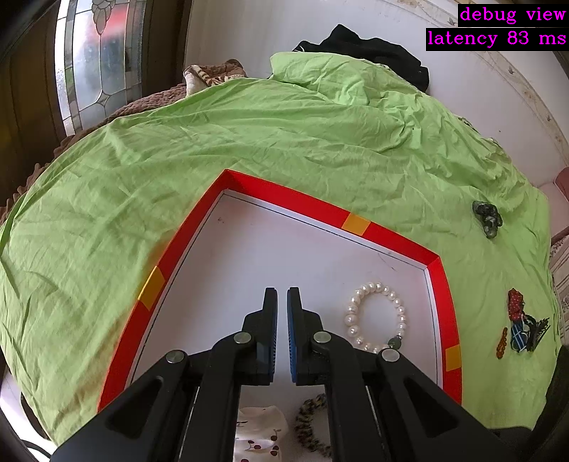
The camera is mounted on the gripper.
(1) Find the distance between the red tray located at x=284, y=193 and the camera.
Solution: 20.1 cm
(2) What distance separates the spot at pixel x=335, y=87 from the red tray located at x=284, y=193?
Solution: 42.3 cm
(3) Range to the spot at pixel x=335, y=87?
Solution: 43.3 cm
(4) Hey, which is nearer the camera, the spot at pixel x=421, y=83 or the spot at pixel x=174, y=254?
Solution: the spot at pixel x=174, y=254
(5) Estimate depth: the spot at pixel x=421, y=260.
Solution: 22.4 cm
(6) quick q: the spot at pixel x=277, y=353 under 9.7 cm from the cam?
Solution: no
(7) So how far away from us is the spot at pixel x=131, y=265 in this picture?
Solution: 13.5 cm
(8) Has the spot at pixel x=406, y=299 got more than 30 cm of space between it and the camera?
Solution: no
